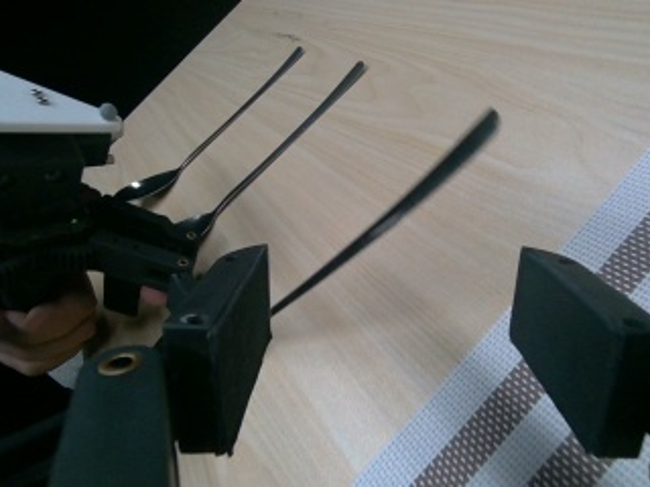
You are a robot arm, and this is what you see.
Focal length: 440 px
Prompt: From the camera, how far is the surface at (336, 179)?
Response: 235 millimetres

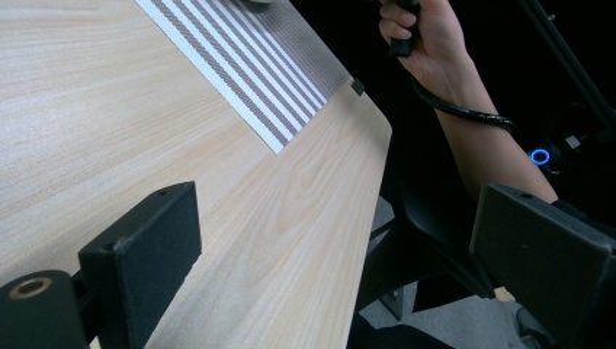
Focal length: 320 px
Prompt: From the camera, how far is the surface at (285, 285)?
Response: 166 millimetres

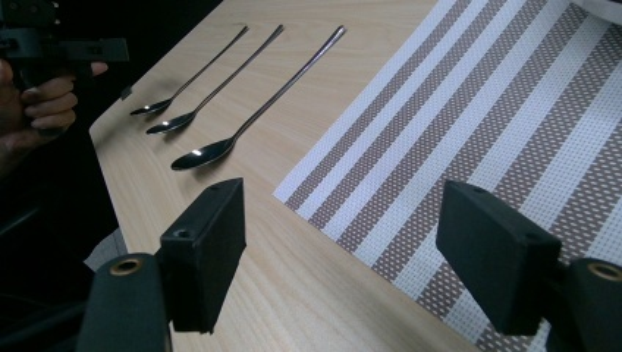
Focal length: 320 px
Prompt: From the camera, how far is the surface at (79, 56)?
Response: 370 millimetres

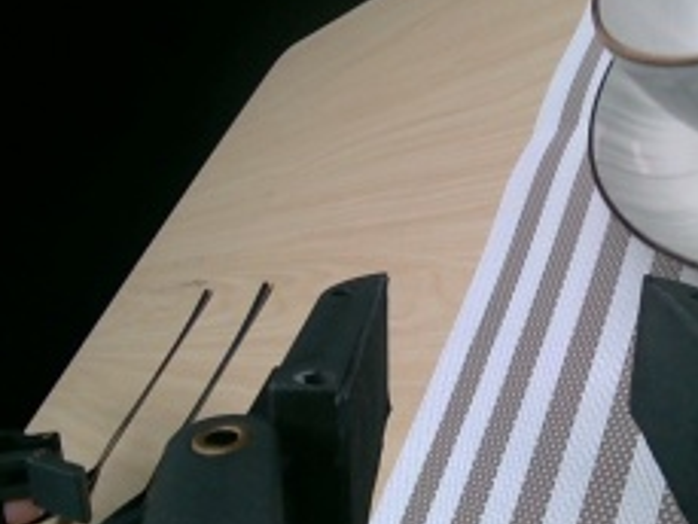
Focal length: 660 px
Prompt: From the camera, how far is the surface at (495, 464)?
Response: 208 millimetres

